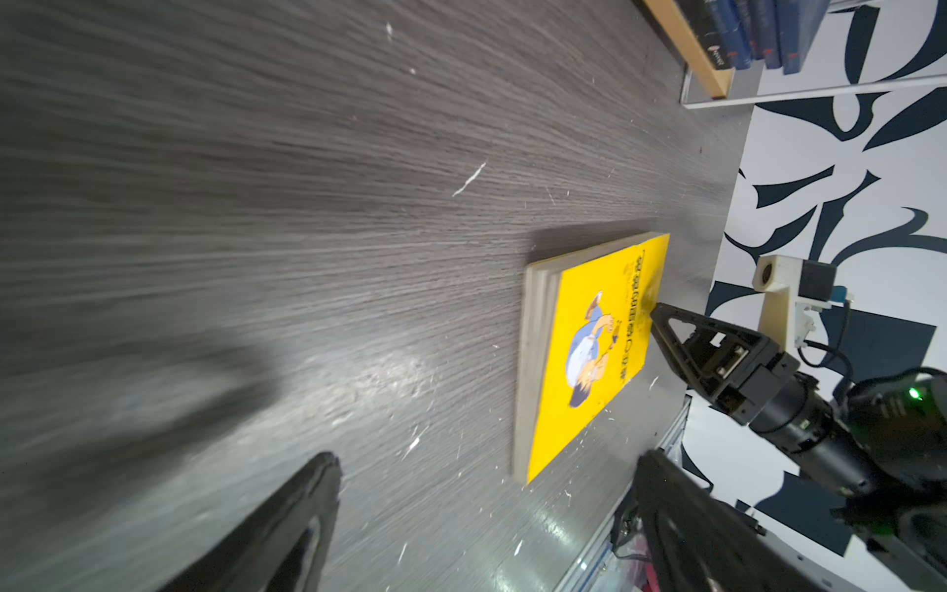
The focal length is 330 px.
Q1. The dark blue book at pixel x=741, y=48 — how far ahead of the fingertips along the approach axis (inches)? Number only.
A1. 7.0

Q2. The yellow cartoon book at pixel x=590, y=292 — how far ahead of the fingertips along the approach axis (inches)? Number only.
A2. 5.0

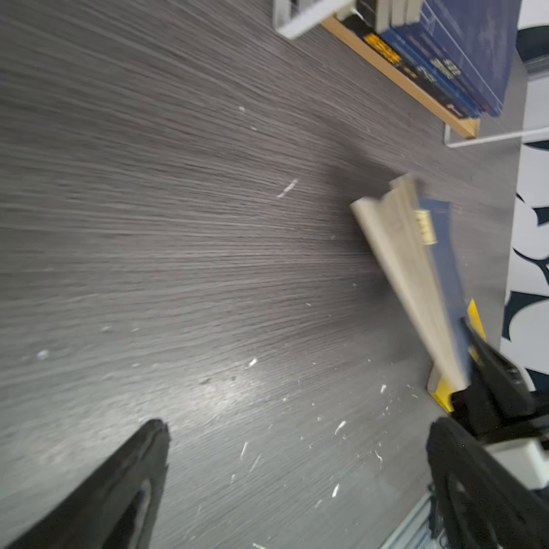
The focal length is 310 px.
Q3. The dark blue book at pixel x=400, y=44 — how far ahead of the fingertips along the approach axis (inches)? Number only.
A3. 6.9

